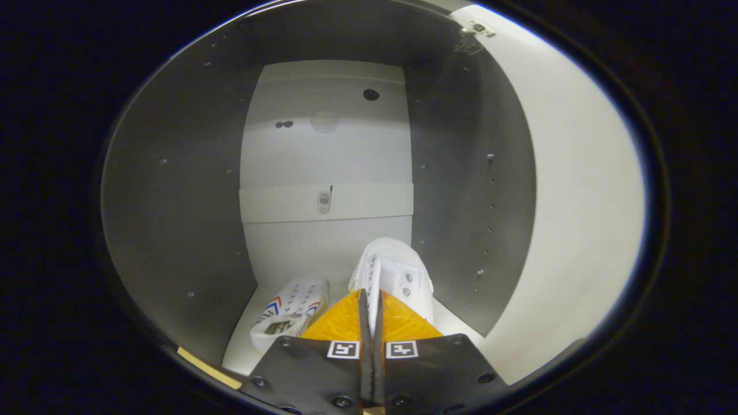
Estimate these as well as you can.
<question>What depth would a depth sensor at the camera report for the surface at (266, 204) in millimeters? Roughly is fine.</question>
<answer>About 298 millimetres.</answer>
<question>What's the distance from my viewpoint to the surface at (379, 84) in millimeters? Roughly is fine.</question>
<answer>About 329 millimetres.</answer>
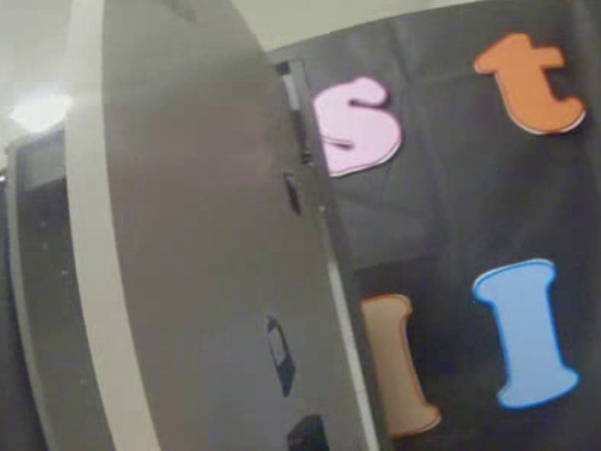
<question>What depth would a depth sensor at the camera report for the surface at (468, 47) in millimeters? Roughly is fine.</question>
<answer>About 943 millimetres.</answer>
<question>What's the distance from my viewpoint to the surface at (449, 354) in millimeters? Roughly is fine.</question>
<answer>About 856 millimetres.</answer>
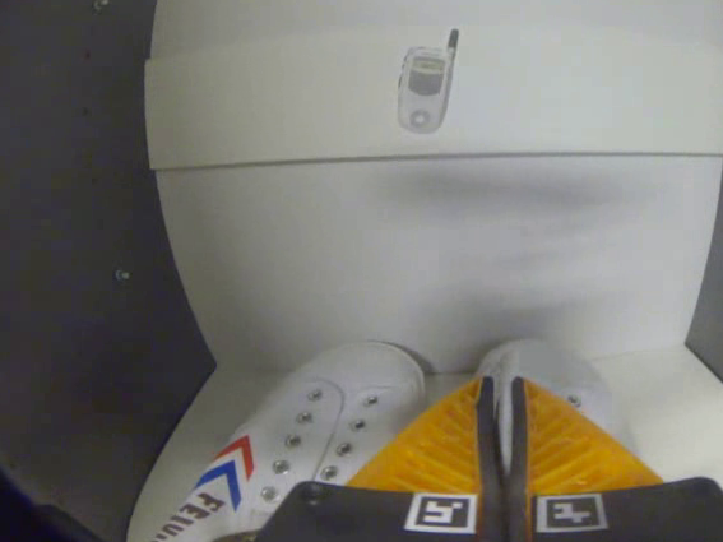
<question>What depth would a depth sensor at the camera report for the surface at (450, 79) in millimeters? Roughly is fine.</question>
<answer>About 173 millimetres.</answer>
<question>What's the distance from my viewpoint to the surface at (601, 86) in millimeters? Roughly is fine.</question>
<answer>About 159 millimetres.</answer>
